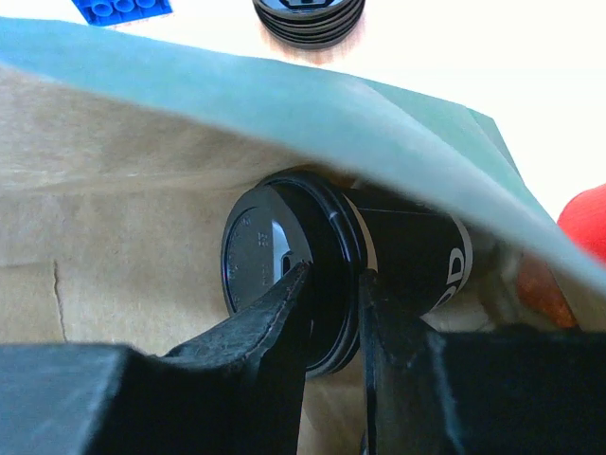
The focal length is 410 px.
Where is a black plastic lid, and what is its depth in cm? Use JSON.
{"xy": [309, 24], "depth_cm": 30.4}
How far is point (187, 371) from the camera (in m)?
0.04
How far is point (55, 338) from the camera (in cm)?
25.7
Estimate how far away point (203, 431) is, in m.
0.06
